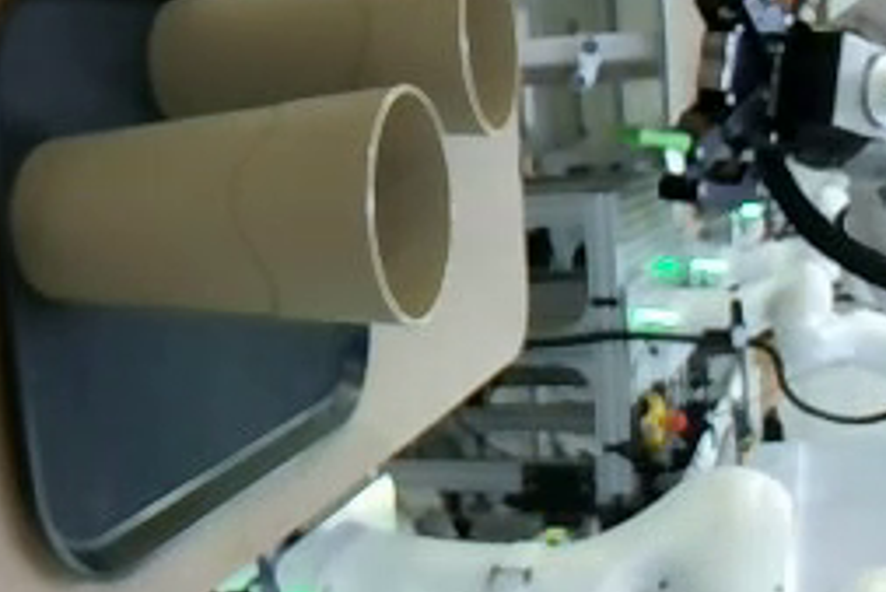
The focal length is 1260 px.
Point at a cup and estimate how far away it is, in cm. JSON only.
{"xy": [425, 22], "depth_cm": 51.7}
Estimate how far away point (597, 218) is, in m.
2.626
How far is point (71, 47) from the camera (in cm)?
52.5
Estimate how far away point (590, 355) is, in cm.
247.3
